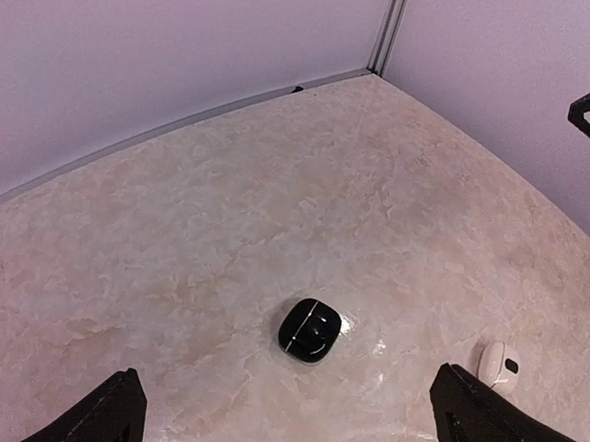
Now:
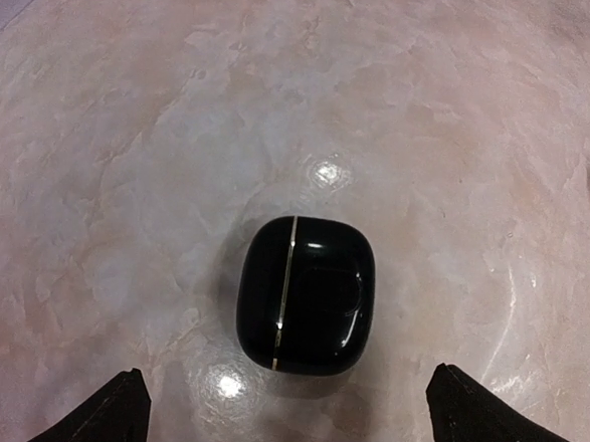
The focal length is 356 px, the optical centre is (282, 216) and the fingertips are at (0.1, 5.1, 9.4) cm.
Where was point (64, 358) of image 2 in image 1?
[191, 314]
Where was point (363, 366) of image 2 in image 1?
[318, 371]
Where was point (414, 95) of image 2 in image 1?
[393, 275]
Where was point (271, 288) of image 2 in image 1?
[298, 321]
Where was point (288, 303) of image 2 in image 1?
[302, 329]
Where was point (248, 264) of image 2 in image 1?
[291, 312]
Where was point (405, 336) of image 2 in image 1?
[341, 367]
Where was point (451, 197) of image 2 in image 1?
[387, 324]
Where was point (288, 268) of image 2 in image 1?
[307, 318]
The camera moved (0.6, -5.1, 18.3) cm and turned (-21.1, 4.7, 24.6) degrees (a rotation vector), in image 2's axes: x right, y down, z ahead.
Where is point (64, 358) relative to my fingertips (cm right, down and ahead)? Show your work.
Match in image 1: (191, 314)
Lens distortion: too large to triangulate
Estimated depth ≈ 11.9 cm
Right of the camera ≈ -8.9 cm
Down from the camera ≈ 5.8 cm
From the fingertips = (right, down, depth) − fingertips = (-8.9, 5.8, 11.9) − (0.1, 5.1, 9.4) = (-9.0, 0.7, 2.5) cm
Between the fingers? no
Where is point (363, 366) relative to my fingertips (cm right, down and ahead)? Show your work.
Match in image 1: (318, 371)
Lens distortion: large, but it mostly cancels out here
Corrected for the turn = (318, 371) rotated by (21.1, -4.7, -24.6) degrees = (317, 214)
Disparity in y = 214 − 366 = -152 px
Pixels from centre = 214 − 216 = -2 px
Depth = (focal length × move down − pixels from centre × move ahead) / disparity = (356 × (-5.1) − (-2) × 18.3) / (-152) = (-1815.6 − (-36.6)) / (-152) = -1779 / (-152) = 11.7 cm
Right of the camera ≈ 2.9 cm
Down from the camera ≈ 5.3 cm
From the fingertips = (right, down, depth) − fingertips = (2.9, 5.3, 11.7) − (0.1, 5.1, 9.4) = (2.8, 0.2, 2.3) cm
Between the fingers? no
